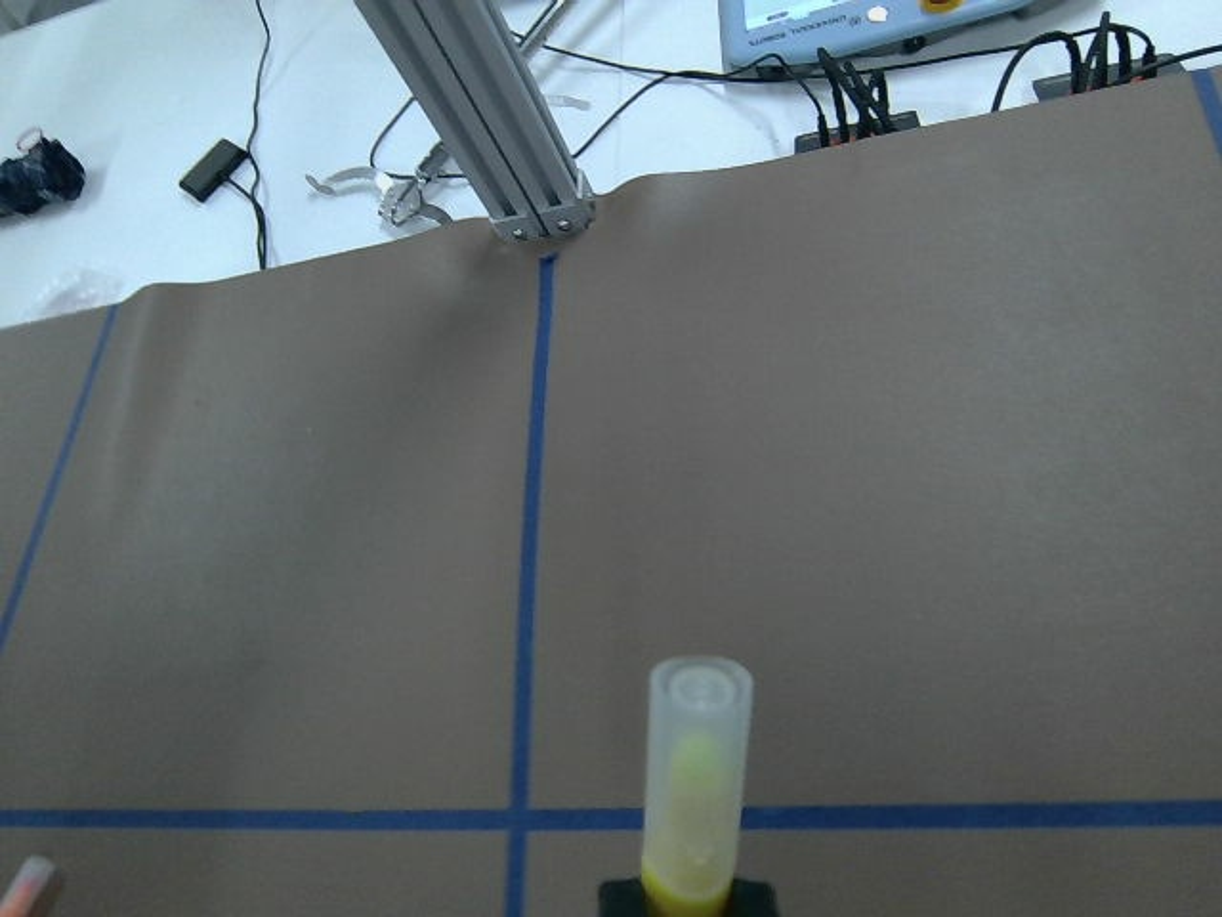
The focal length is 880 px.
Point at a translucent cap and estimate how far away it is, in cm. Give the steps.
Position in the image: (697, 696)
Opposite edges: (645, 785), (741, 789)
Apparent size = √((741 - 645)² + (789 - 785)²) = 96 px
True size ≈ 1.7 cm
Distance = focal length · true size / apparent size = 880 · 1.7 / 96 = 15.6 cm
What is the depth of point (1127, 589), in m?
0.390
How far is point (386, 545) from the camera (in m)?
0.545
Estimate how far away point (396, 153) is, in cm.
92.0
